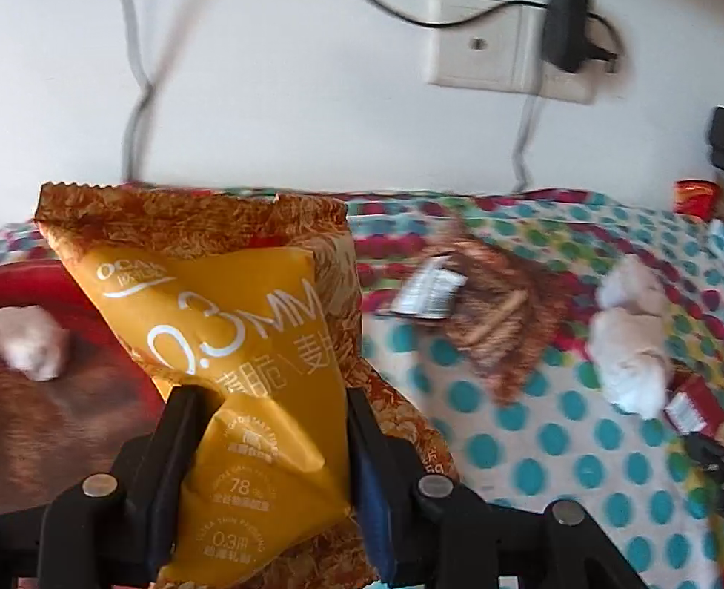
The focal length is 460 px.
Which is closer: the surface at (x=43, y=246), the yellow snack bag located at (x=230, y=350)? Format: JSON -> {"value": "yellow snack bag located at (x=230, y=350)"}
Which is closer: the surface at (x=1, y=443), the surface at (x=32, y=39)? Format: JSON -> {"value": "surface at (x=1, y=443)"}
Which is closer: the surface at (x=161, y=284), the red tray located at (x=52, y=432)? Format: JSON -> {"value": "surface at (x=161, y=284)"}
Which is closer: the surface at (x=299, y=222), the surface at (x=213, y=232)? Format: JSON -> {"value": "surface at (x=213, y=232)"}
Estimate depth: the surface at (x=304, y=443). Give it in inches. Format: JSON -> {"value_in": 3.5}
